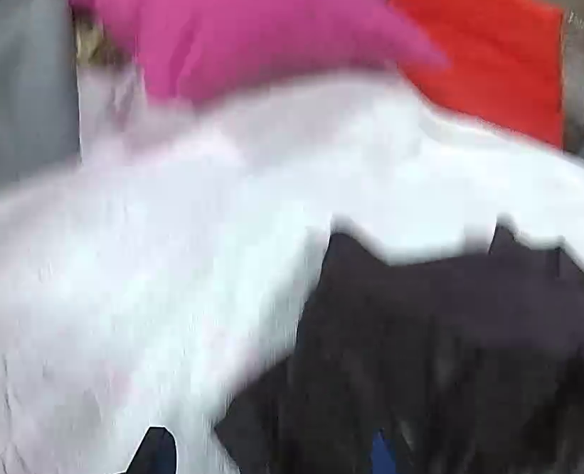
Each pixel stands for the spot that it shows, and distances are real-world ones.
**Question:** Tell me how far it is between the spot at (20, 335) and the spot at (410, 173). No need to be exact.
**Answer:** 43 centimeters.

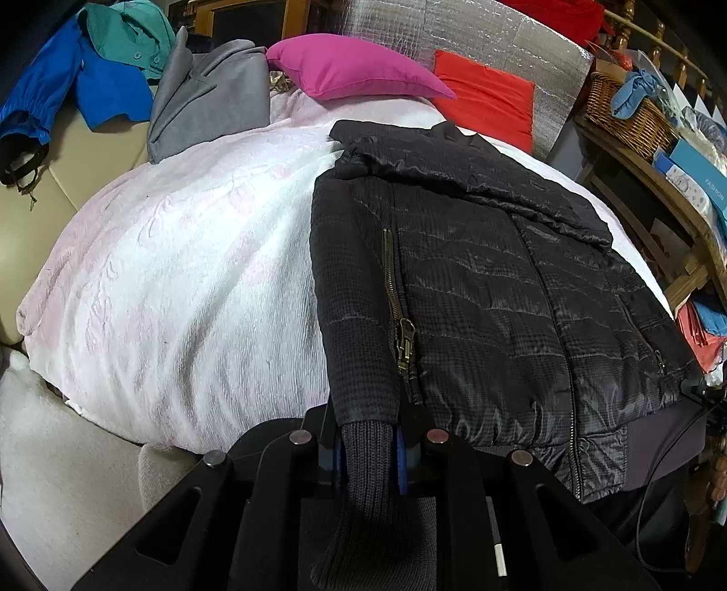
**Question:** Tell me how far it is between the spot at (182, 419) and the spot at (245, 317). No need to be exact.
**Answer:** 9 centimeters.

